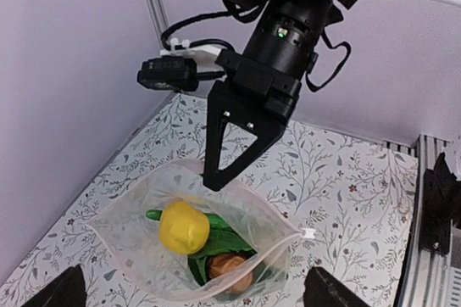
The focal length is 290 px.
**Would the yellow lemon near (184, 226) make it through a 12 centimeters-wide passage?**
yes

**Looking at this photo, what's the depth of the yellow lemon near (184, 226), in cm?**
34.5 centimeters

